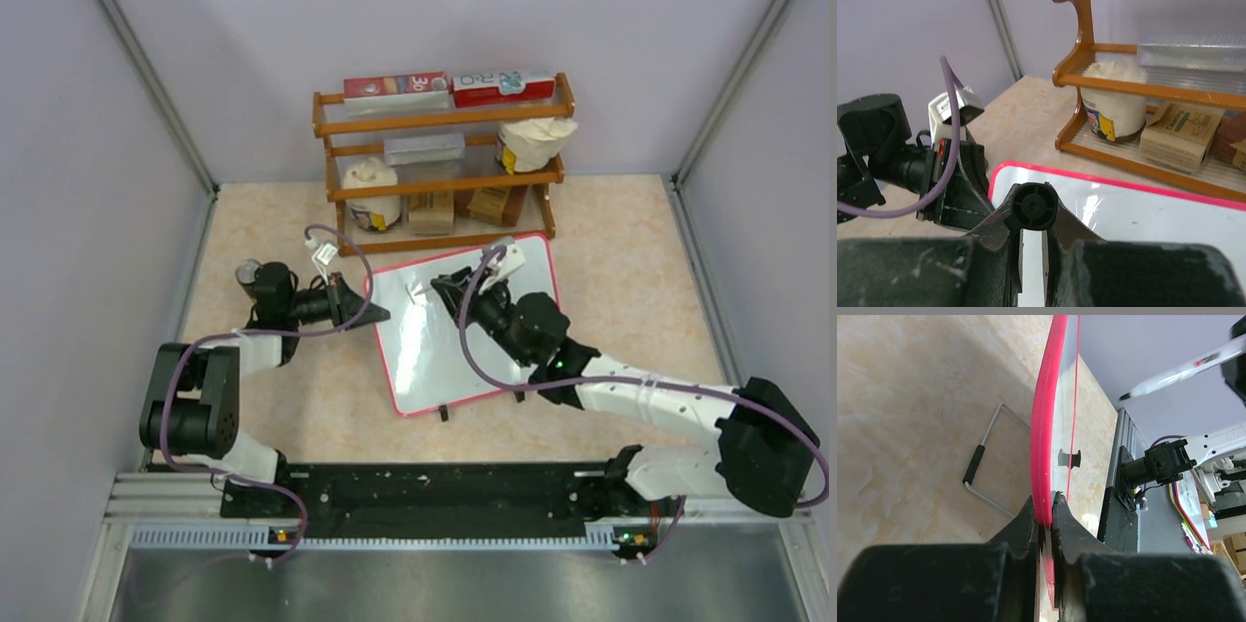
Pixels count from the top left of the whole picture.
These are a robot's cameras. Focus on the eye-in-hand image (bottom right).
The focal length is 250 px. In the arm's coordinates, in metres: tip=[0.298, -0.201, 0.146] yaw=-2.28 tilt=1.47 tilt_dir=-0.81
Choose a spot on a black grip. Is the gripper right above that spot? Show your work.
Black grip: pixel (974, 464)
Spot straight below the gripper: (944, 543)
Gap right in the image ≈ 0.011 m
Gap up in the image ≈ 0.090 m
Image right, in the arm's axes = (cos(yaw), sin(yaw)) = (cos(-2.28), sin(-2.28)) = (-0.651, -0.759)
Image up, in the arm's axes = (-sin(yaw), cos(yaw)) = (0.759, -0.651)
Move = gap right * image right + gap up * image up = 0.011 * (-0.651, -0.759) + 0.090 * (0.759, -0.651) = (0.061, -0.067) m
Goal = tip + move = (0.298, -0.201) + (0.061, -0.067) = (0.359, -0.268) m
Length of the move = sqrt(0.061^2 + (-0.067)^2) = 0.091 m
Lined up (within 0.02 m)? 0.091 >= 0.02, so no
